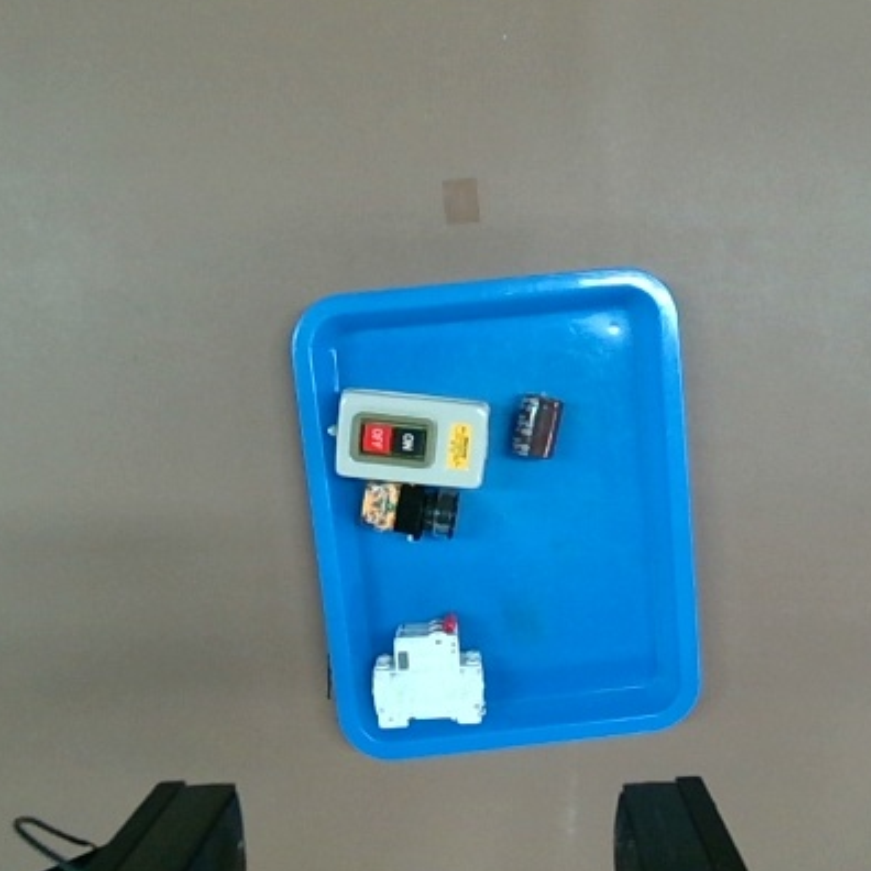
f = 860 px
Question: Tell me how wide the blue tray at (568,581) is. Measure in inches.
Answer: It measures about 10.3 in.

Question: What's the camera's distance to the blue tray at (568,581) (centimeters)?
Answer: The camera is 63.3 cm from the blue tray at (568,581).

